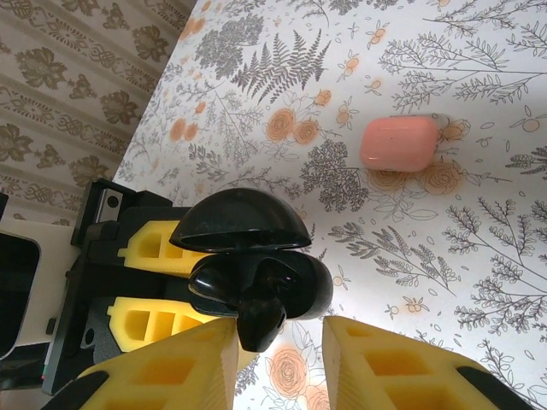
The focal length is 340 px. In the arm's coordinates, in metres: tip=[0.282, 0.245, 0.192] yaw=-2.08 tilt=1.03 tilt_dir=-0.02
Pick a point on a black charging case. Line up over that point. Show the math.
Black charging case: at (272, 286)
Spot straight below the gripper: (280, 331)
Error right in the picture ≈ -0.001 m
Error up in the picture ≈ 0.012 m
Picture right, in the arm's axes = (cos(yaw), sin(yaw)) = (cos(-2.08), sin(-2.08)) = (-0.487, -0.873)
Picture up, in the arm's axes = (-sin(yaw), cos(yaw)) = (0.873, -0.487)
Move = error right × picture right + error up × picture up = -0.001 × (-0.487, -0.873) + 0.012 × (0.873, -0.487) = (0.011, -0.005) m
Goal = tip + move = (0.282, 0.245) + (0.011, -0.005) = (0.293, 0.240) m
Distance to move = √(0.011² + (-0.005)²) = 0.012 m
Lined up before moving (within 0.02 m)? 0.012 < 0.02, so yes
